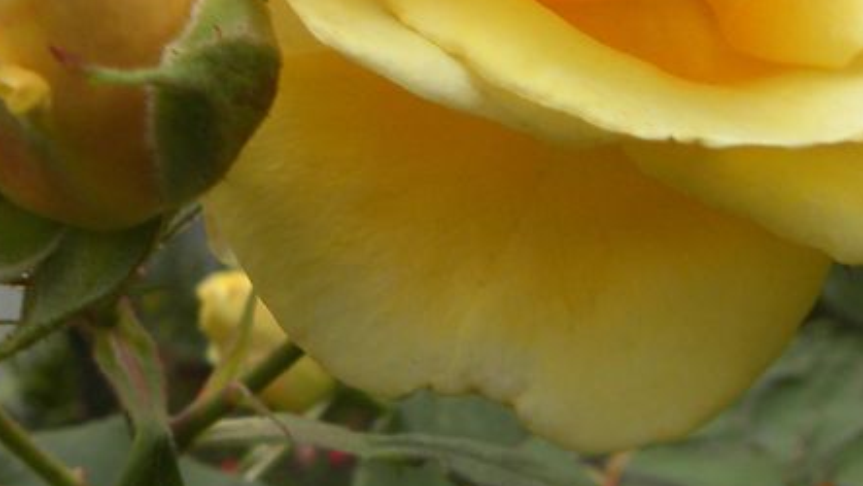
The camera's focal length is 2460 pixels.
* **camera-to-yellow petal at (751, 102) distance:** 185 mm
* **depth of the green leaf at (436, 450):** 278 mm
* **the rose petal at (500, 261) to the surface at (304, 197) straight line:** 16 mm
* **Distance (the green leaf at (436, 450), the yellow petal at (751, 102)):** 104 mm
* **distance from camera to the rose petal at (500, 261):** 194 mm
* **the surface at (304, 197) depth estimate:** 194 mm
* **camera-to-surface at (634, 366) distance:** 190 mm
* **Distance (the surface at (102, 199), the surface at (634, 366)):** 44 mm
